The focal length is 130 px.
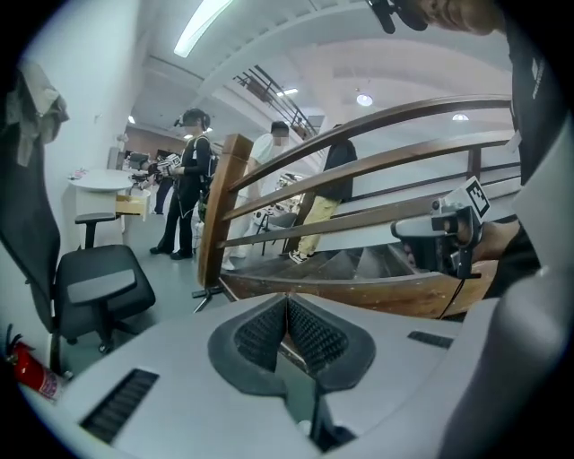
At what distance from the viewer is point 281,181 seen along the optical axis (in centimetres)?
460.4

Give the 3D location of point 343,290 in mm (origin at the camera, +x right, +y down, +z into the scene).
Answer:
(264, 297, 574)

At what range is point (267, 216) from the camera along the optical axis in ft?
6.775

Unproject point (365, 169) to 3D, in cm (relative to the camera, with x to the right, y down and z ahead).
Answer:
(28.7, -20.6, 43.3)

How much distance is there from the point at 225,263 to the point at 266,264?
492 millimetres

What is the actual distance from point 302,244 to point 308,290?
94.9cm

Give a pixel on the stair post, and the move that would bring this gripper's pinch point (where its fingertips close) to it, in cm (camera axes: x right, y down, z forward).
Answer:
(223, 202), offset (-46.2, -23.1, 81.9)

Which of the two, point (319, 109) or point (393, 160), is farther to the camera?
point (319, 109)

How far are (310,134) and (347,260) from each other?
4.801 m

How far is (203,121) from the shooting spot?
960 millimetres

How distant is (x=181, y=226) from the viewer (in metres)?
1.248

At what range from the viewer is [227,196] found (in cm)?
93.5

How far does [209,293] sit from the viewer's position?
102.9 centimetres

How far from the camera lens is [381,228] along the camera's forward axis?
1526mm

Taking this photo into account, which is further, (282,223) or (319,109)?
(319,109)

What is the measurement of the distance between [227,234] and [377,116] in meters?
1.192

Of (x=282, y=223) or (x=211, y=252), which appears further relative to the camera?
(x=282, y=223)

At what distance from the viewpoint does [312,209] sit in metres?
1.573
